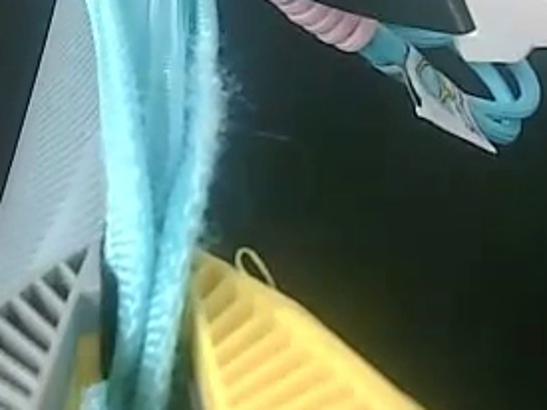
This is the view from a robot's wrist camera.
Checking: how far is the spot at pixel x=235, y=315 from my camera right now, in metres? Close to 0.119 metres.
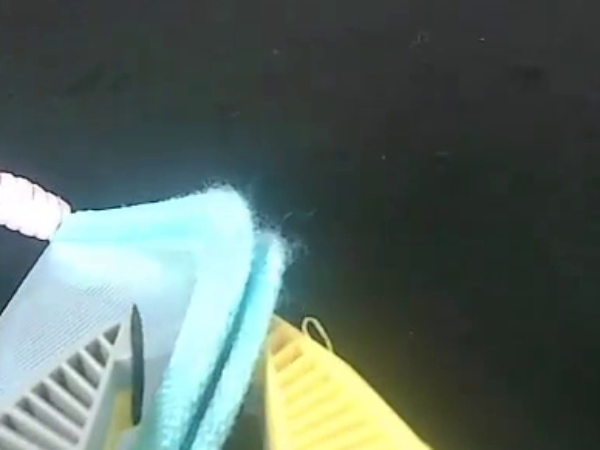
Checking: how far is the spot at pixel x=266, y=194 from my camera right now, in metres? Close to 0.265 metres.
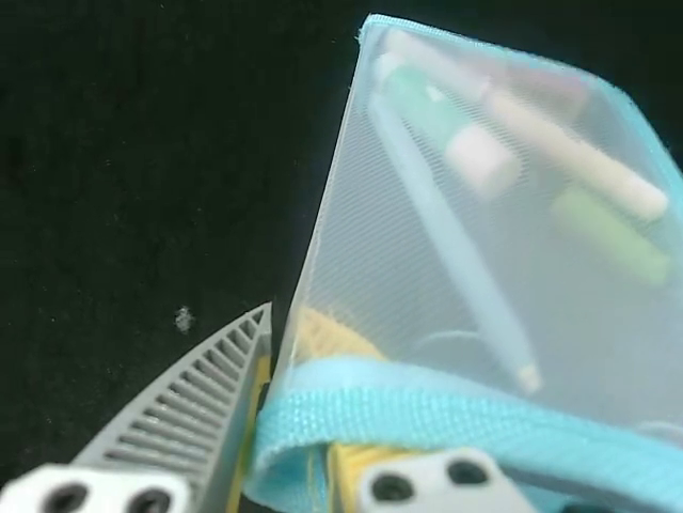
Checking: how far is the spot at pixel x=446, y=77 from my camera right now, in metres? Close to 0.194 metres.
